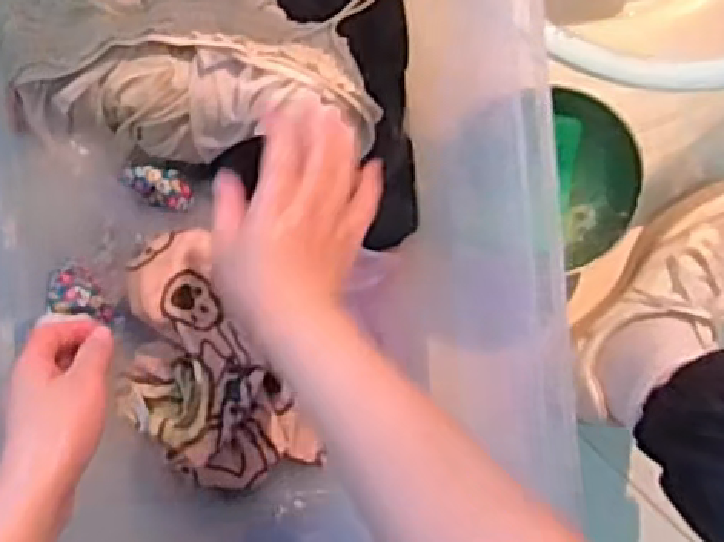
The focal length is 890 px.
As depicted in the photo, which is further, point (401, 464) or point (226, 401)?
point (226, 401)

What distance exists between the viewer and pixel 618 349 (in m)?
0.746

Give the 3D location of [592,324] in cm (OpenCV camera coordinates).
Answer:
(17.6, 4.1, 78.8)

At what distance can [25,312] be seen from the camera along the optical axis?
0.616 metres

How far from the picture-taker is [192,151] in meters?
0.616

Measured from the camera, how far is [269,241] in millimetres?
515

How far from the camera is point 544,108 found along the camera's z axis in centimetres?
48.6

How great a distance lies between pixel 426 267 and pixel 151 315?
199 millimetres

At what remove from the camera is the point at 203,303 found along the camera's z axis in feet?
2.046

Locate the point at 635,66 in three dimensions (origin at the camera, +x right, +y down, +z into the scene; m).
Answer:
(0.183, -0.146, 0.678)

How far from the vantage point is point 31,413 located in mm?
444

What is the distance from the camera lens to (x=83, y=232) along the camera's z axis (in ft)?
2.082

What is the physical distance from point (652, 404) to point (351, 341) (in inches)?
10.38

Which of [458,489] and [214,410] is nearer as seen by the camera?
[458,489]

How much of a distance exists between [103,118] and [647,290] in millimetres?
435

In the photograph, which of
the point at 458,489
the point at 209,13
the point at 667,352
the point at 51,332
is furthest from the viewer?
the point at 667,352

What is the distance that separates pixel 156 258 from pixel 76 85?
13.7 cm

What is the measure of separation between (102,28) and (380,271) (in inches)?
10.46

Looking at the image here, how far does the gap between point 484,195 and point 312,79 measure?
14.0 cm

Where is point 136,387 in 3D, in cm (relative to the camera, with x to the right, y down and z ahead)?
(-16.7, 8.6, 63.6)

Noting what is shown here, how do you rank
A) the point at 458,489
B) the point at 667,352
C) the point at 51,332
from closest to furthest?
the point at 458,489
the point at 51,332
the point at 667,352

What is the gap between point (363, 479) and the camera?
17.21 inches
